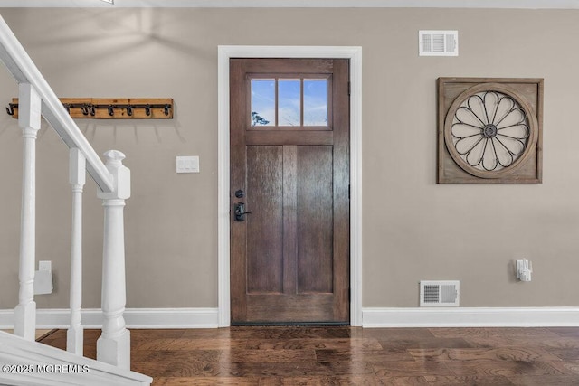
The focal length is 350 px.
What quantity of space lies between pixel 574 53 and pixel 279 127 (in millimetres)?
2253

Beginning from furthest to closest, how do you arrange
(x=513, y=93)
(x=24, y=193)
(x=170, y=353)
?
(x=513, y=93) > (x=170, y=353) > (x=24, y=193)

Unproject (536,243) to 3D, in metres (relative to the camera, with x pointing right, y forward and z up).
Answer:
(1.83, 2.57, -0.37)

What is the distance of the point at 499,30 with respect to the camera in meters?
2.56

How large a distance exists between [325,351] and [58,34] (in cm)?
287

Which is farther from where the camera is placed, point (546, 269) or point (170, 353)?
point (546, 269)

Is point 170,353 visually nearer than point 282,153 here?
Yes

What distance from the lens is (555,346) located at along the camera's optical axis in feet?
7.26

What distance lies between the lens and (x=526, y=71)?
8.41 feet

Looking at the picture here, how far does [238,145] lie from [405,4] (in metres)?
1.59

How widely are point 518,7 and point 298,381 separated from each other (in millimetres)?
2951

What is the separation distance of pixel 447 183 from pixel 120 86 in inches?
98.2

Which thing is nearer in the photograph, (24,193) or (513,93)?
(24,193)

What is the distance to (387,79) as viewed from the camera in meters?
2.56

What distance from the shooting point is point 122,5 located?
8.23 feet

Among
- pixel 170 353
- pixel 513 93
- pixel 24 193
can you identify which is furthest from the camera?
pixel 513 93

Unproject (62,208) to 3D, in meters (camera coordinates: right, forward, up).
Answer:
(-1.65, 2.53, -0.11)

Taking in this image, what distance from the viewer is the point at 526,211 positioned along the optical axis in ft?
8.43

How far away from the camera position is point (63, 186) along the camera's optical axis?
2533 millimetres

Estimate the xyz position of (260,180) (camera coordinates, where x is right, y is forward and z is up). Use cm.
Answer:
(-22, 257, 9)

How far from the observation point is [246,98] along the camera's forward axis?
101 inches

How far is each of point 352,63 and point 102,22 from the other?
1839 mm

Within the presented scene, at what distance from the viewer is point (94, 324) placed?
2502 mm
